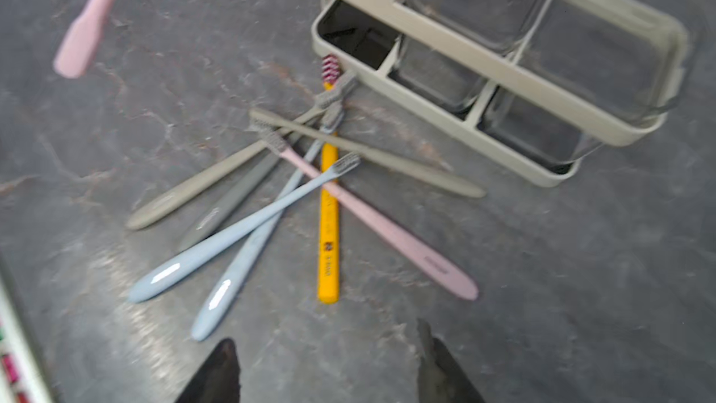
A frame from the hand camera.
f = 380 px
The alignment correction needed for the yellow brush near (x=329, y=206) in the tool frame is 0.001 m right and 0.075 m down.
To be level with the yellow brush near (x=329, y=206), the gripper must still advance 0.171 m.
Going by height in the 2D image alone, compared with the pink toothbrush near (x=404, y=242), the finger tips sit lower.
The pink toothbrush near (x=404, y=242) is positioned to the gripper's right.
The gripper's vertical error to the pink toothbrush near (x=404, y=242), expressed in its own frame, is 0.092 m down.
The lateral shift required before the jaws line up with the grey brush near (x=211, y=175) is 0.090 m left.
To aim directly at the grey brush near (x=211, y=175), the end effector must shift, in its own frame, down.
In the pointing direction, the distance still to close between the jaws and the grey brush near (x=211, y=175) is 0.191 m.
